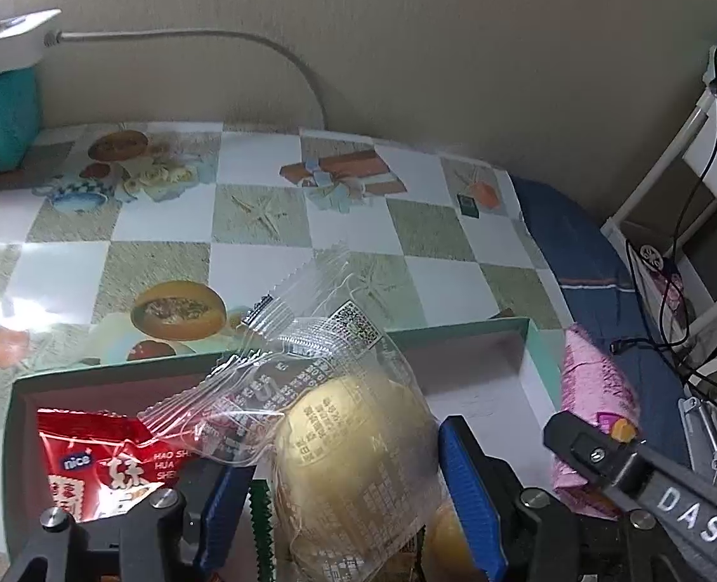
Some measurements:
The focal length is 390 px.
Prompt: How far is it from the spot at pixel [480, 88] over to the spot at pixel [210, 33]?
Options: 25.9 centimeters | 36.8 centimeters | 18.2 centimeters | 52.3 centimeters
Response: 25.9 centimeters

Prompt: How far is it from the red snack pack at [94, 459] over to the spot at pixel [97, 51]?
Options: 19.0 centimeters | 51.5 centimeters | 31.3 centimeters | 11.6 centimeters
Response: 31.3 centimeters

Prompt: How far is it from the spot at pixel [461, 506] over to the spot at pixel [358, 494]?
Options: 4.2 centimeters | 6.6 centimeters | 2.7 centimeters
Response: 2.7 centimeters

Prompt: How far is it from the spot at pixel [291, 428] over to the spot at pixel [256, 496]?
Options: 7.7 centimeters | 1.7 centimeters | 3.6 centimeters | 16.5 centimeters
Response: 7.7 centimeters

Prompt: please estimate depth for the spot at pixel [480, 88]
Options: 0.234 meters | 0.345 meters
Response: 0.345 meters

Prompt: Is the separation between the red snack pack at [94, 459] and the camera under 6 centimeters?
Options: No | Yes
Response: No

